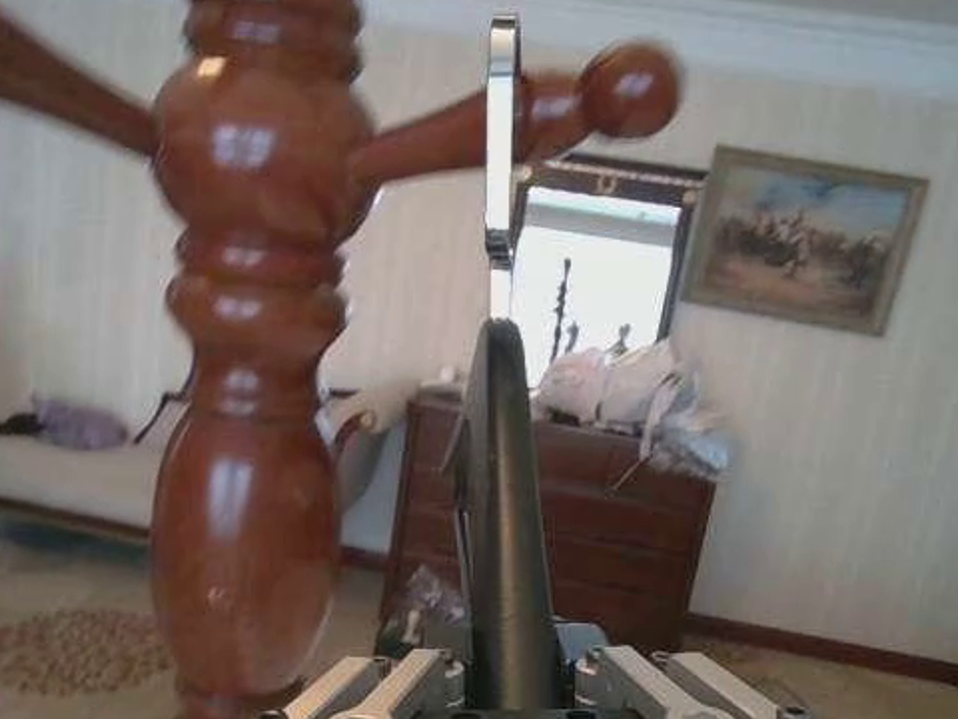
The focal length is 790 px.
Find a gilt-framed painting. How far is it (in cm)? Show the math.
Location: (801, 240)
Edge pixels: (698, 220), (906, 258)
Size in the image = √((906 − 698)² + (258 − 220)²) = 211 px
Actual size ≈ 81.8 cm
Depth = focal length × actual size ÷ size in the image = 790 × 81.8 ÷ 211 = 306.3 cm
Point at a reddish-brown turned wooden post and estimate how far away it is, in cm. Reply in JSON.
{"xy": [272, 162], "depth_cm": 27.2}
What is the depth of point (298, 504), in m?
0.323
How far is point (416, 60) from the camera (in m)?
3.160
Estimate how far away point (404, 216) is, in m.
3.282
